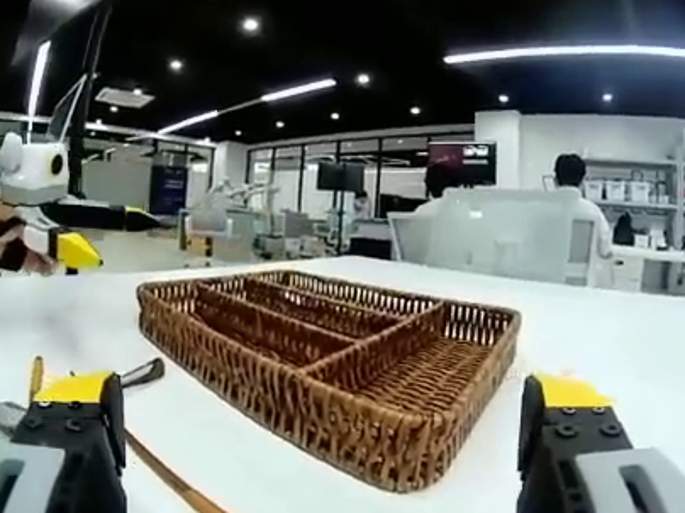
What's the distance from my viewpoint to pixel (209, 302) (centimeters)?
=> Roughly 39.6 cm
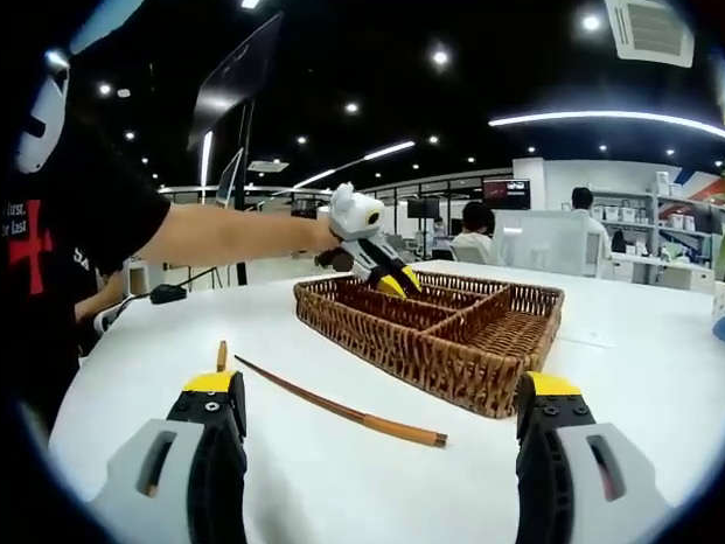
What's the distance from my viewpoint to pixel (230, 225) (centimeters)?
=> Roughly 32.9 cm
